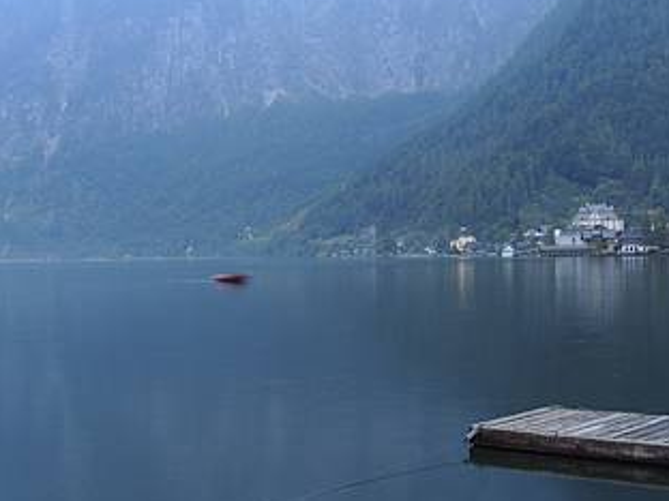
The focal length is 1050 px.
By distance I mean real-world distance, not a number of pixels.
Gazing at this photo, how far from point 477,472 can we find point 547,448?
6.49ft

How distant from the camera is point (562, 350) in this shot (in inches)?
2026

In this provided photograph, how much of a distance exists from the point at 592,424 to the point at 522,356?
75.4ft

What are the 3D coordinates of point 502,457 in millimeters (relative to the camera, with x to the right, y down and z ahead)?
(4377, 5390, 27174)

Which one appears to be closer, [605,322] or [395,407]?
[395,407]

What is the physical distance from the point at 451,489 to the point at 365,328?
43.5m

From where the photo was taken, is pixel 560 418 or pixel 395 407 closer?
pixel 560 418

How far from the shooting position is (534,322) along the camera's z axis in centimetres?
6811

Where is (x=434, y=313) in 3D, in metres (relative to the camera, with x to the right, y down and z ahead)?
(7.43, 4.73, 78.06)

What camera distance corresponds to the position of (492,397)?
38.1 meters

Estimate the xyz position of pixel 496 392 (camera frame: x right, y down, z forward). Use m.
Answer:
(6.06, 5.35, 39.08)

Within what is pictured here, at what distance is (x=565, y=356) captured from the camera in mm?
48865

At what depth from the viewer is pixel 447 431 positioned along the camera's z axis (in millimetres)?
32330

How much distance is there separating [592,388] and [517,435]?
12.3 m

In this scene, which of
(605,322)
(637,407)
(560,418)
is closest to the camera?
(560,418)

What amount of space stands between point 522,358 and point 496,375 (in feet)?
19.0

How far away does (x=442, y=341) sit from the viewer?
192 feet

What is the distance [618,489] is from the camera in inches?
900

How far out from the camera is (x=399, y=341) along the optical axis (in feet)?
195

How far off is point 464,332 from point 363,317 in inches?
579

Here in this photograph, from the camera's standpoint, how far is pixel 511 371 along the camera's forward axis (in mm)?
44901

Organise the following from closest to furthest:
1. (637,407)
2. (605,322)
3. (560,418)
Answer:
1. (560,418)
2. (637,407)
3. (605,322)
